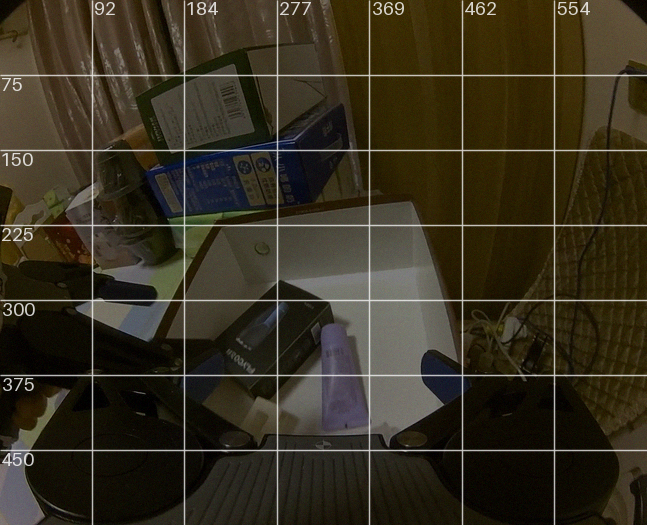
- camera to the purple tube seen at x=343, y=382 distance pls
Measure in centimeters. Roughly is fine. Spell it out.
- Twenty-eight centimetres
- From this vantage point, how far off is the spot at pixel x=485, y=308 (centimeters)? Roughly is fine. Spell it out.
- Seventy-nine centimetres
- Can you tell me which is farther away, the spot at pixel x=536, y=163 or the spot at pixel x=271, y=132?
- The spot at pixel x=536, y=163
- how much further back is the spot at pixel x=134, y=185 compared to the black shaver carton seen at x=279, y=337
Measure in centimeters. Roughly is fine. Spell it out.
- Twelve centimetres
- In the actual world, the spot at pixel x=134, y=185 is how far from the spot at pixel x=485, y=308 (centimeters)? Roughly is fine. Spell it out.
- Ninety-one centimetres
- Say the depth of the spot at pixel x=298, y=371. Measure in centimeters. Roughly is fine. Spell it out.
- Thirty-two centimetres
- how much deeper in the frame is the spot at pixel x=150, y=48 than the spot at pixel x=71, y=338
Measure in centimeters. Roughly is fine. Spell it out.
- Eighty-five centimetres
